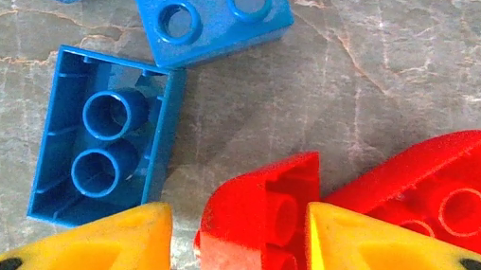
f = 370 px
### Moving the blue lego at 113,115 horizontally to reach the red lego at 454,189: right or left?
Right

### Assuming the red lego at 454,189 stays put, should the blue lego at 113,115 be carried down or up in the picture to reach it?
Down

